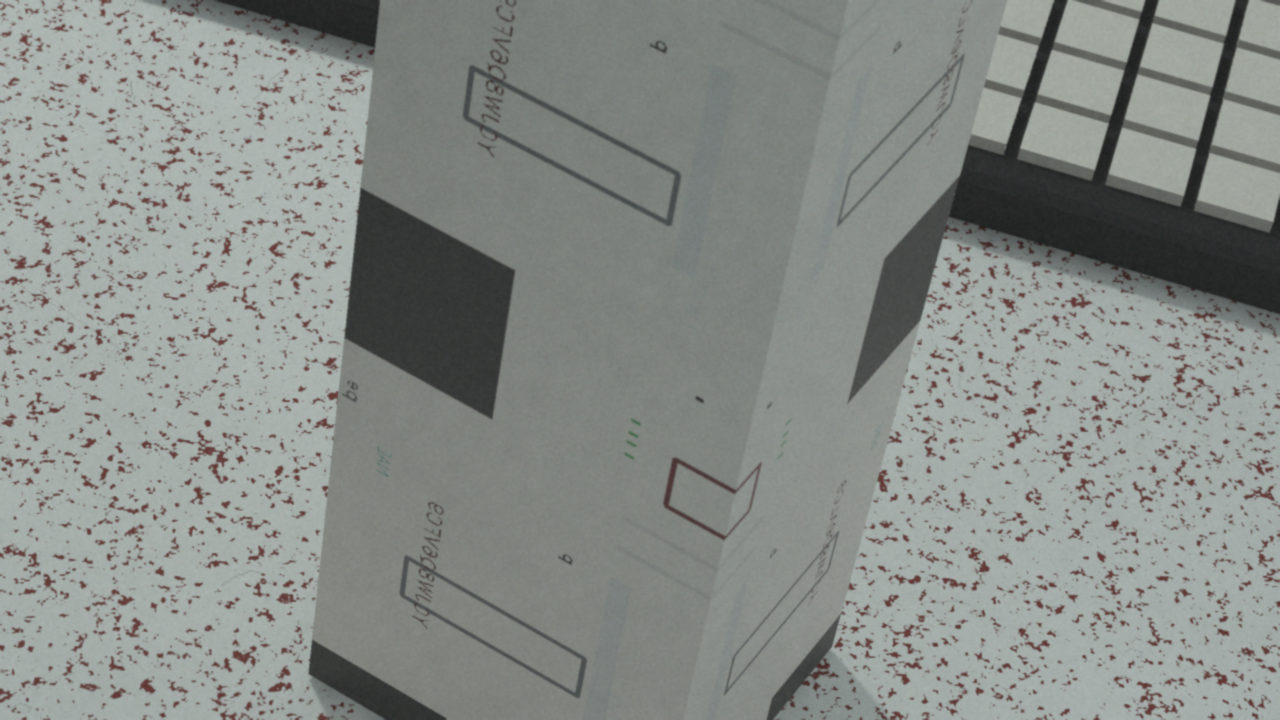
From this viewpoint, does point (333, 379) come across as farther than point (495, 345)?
Yes

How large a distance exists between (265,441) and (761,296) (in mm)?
179

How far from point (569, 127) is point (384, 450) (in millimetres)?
87

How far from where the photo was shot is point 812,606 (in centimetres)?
59.6

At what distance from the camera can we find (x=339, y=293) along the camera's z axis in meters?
0.67

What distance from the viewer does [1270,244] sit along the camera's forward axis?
27.64 inches

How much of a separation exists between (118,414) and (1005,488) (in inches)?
6.71

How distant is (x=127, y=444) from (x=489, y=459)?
0.390 feet

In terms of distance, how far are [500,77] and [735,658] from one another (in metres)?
0.12

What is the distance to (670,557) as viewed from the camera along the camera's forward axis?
53.3 centimetres

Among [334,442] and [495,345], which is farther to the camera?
[334,442]

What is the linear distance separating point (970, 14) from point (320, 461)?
188mm

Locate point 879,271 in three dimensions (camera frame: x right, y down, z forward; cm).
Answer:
(3.7, -1.4, 52.9)

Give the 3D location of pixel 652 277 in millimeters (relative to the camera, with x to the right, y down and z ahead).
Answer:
(2, -12, 499)

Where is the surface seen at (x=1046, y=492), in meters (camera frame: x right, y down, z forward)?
(0.079, 0.026, 0.662)

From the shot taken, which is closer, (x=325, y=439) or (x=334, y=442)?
(x=334, y=442)

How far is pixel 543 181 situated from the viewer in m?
0.50

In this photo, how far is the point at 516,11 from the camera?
0.48m

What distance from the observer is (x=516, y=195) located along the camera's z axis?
1.658 feet

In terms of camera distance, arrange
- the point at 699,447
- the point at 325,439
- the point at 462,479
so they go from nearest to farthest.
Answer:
the point at 699,447, the point at 462,479, the point at 325,439

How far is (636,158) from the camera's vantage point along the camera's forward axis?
48.7 centimetres

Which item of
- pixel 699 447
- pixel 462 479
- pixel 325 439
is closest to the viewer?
pixel 699 447

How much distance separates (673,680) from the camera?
0.55 m
